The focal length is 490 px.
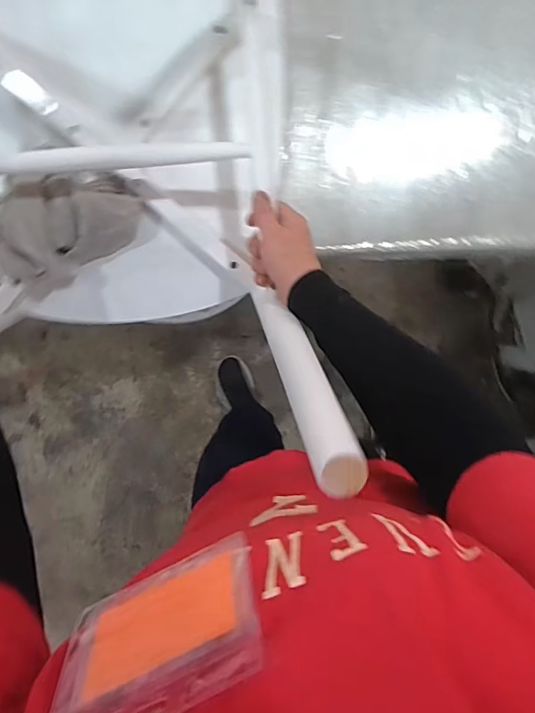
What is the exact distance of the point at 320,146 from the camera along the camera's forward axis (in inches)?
26.66

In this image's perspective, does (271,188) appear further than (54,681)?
Yes

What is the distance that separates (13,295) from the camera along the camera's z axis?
2.060 feet

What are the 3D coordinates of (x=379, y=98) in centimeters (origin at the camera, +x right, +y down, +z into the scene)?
(15.9, -36.7, 67.6)

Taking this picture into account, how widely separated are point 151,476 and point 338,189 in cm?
106.2

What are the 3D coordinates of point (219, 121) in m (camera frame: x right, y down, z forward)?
(-0.064, -0.315, 0.640)

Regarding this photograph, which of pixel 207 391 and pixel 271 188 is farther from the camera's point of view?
pixel 207 391

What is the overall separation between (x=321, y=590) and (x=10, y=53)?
69.6 cm

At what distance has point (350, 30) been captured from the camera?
0.666 meters

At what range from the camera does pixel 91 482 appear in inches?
57.68

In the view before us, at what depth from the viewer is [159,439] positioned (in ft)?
4.702

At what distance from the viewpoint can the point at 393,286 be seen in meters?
1.398

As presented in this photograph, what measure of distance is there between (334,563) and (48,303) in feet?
1.867

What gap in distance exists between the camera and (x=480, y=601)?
0.215 metres

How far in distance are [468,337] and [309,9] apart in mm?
997

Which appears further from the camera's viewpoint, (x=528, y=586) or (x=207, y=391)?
(x=207, y=391)

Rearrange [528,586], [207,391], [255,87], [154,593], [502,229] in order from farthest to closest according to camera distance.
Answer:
[207,391] → [502,229] → [255,87] → [154,593] → [528,586]

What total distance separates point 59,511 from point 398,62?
144.3 cm

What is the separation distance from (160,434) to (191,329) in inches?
12.65

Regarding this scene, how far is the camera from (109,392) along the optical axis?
1.396 m

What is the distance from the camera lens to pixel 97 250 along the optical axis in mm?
621

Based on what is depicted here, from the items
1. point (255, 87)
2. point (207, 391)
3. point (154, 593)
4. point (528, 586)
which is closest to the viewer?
point (528, 586)

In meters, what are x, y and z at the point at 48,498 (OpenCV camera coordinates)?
(-0.650, 0.417, 1.482)
